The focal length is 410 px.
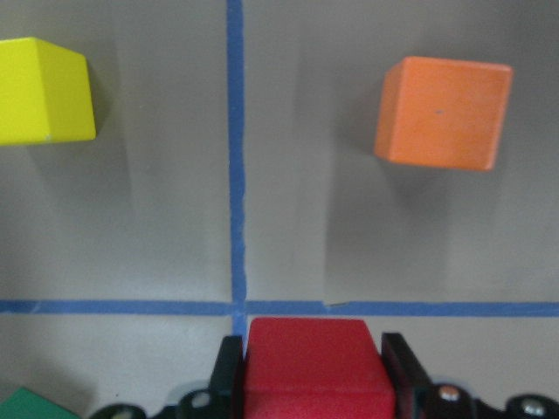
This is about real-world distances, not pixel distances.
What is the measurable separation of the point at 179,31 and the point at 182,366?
21.3 cm

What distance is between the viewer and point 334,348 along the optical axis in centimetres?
14.9

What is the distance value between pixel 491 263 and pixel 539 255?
2.9 centimetres

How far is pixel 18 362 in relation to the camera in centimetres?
28.1

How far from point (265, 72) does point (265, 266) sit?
118mm

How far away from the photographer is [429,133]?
0.190 metres

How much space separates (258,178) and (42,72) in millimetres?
124

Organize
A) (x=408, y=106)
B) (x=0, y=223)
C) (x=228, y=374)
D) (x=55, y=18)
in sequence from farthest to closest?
(x=0, y=223), (x=55, y=18), (x=408, y=106), (x=228, y=374)

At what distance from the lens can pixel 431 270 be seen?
25.2 cm

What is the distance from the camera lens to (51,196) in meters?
0.257

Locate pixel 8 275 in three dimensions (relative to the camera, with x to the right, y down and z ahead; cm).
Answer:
(-18.2, 4.4, 26.9)

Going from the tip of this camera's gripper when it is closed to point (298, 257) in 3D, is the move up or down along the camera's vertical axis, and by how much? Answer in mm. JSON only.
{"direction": "up", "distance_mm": 27}

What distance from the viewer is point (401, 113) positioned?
0.190m

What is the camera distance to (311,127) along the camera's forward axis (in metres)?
0.240

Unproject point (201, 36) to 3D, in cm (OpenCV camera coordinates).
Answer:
(-4.6, -10.0, 23.4)

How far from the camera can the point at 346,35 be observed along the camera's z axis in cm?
22.9

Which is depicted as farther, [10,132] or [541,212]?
[541,212]

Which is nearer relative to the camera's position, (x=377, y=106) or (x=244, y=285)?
(x=377, y=106)

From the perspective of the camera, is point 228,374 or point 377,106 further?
point 377,106

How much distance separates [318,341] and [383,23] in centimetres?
17.6

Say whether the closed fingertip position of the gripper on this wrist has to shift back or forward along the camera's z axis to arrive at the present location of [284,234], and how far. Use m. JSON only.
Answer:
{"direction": "forward", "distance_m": 0.093}

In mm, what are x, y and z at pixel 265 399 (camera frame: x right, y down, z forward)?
(-5, 60, 128)

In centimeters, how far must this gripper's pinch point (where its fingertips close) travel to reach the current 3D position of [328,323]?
1.5

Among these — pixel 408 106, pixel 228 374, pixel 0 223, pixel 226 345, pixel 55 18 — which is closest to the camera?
pixel 228 374

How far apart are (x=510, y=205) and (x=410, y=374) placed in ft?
0.532

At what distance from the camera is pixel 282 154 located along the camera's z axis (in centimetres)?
24.4

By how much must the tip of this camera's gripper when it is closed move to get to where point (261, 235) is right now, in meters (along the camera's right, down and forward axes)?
(-0.024, -0.042, 0.094)
